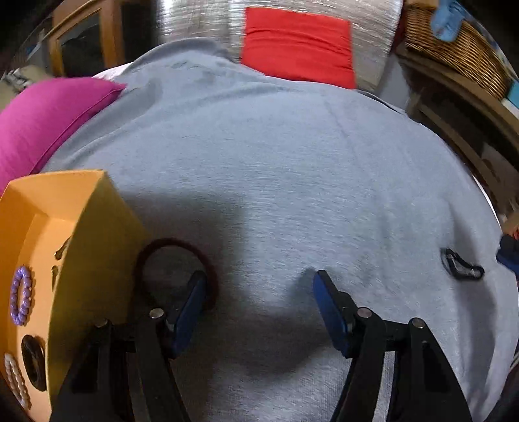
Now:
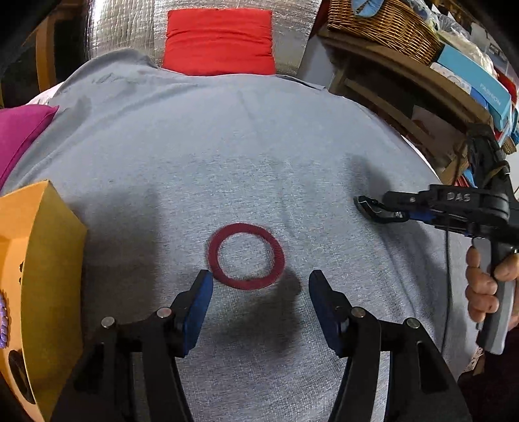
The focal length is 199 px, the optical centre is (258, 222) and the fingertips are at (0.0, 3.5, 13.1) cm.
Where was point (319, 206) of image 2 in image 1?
[410, 249]
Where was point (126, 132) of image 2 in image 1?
[205, 124]
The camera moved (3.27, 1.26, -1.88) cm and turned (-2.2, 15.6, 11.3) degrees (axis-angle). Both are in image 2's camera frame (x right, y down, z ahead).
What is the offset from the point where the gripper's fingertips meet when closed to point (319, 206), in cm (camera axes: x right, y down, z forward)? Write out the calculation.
Match in image 1: (410, 249)
Lens distortion: too large to triangulate
Depth ≈ 17.9 cm
Right of the camera ≈ 5.7 cm
Down from the camera ≈ -1.5 cm
Offset = (right, down, depth) - fingertips = (5.7, -1.5, 17.9) - (0.0, 3.5, 13.1) = (5.7, -5.0, 4.8) cm
Is that point where the fingertips would close? no
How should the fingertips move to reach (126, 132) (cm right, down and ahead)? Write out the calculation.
Match in image 1: (205, 124)
Lens distortion: too large to triangulate
Depth ≈ 21.0 cm
Right of the camera ≈ -18.3 cm
Down from the camera ≈ -12.4 cm
Offset = (right, down, depth) - fingertips = (-18.3, -12.4, 21.0) - (0.0, 3.5, 13.1) = (-18.3, -15.9, 7.9) cm
Is that point where the fingertips would close? no
